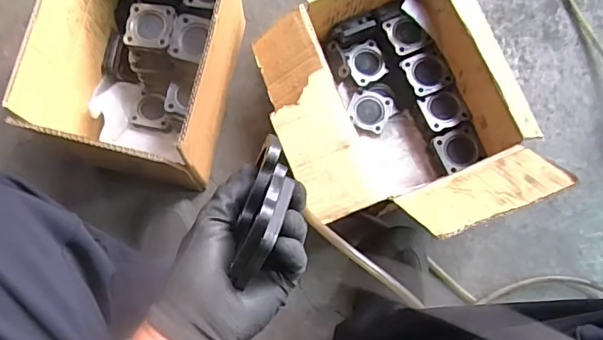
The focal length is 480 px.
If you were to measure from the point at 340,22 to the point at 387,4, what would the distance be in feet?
0.266

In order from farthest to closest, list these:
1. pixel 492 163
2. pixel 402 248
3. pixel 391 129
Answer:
pixel 391 129 > pixel 402 248 > pixel 492 163

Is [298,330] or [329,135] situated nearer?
[329,135]

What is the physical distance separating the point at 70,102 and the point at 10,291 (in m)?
0.448

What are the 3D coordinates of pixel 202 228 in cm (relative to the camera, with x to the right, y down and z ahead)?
(-7.2, 4.3, 35.2)

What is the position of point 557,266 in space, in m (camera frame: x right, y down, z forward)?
(0.405, 0.153, 0.765)

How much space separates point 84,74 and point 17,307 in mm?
493

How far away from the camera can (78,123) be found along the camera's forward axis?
28.58 inches

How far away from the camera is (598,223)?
2.508ft

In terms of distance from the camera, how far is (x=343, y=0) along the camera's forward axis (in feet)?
2.410

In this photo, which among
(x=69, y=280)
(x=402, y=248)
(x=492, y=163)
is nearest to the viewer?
(x=69, y=280)

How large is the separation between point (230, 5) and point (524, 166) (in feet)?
1.475

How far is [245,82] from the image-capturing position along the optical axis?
2.781ft

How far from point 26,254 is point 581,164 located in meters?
0.809

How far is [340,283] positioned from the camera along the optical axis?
76.1 cm

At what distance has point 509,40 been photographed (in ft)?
2.839

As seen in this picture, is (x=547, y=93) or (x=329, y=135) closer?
(x=329, y=135)

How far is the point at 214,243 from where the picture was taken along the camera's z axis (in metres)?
0.350

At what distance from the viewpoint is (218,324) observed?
33.5 centimetres

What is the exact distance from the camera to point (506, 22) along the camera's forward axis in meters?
0.873

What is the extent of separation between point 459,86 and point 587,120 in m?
0.243

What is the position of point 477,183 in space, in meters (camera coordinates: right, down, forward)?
(0.225, 0.018, 0.618)

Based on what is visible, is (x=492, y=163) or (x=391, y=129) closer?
(x=492, y=163)
